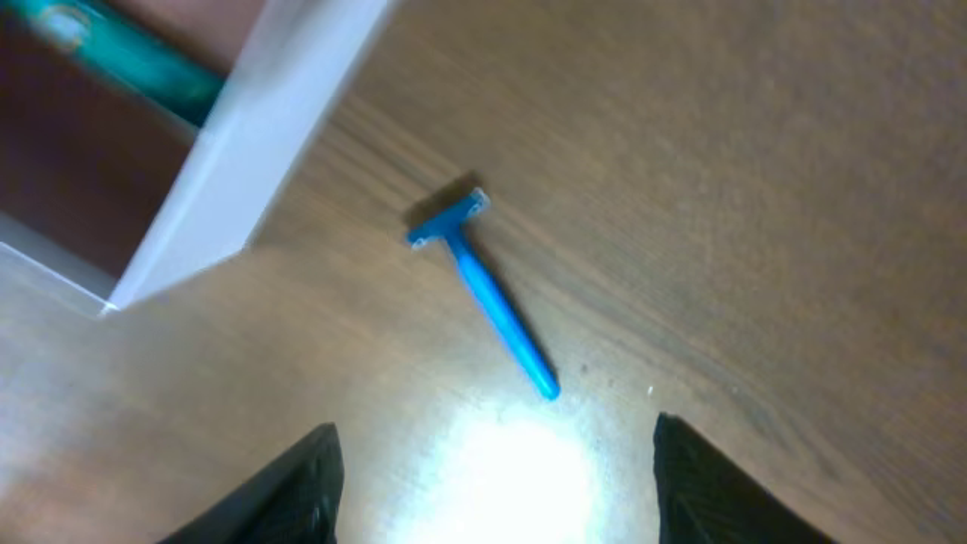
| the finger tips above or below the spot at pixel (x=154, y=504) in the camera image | Above. |
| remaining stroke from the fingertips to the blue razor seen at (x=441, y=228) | 15.2 cm. |
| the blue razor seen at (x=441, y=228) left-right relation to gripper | Left. |
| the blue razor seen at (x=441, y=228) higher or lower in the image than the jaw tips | Higher. |
